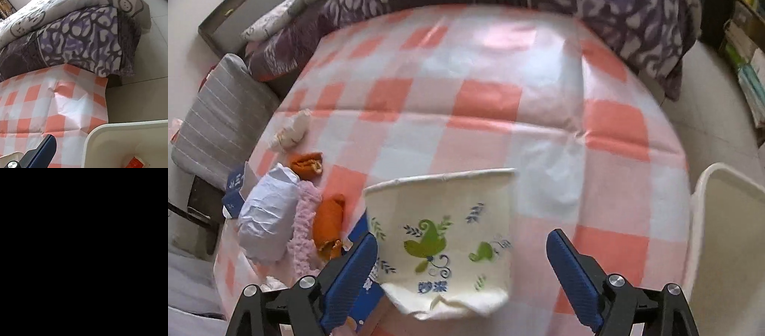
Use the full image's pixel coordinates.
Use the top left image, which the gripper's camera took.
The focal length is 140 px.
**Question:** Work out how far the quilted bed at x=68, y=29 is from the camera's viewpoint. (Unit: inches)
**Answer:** I'd estimate 16 in.

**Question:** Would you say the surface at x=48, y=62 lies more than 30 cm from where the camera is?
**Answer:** yep

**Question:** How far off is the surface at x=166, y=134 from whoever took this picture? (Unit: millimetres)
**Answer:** It's about 205 mm away.

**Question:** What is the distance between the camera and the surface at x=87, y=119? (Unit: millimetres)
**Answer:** Around 290 mm.

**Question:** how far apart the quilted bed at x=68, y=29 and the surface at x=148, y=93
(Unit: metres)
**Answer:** Approximately 0.39 m.

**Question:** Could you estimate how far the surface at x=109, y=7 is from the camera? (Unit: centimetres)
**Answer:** Somewhere near 39 cm.

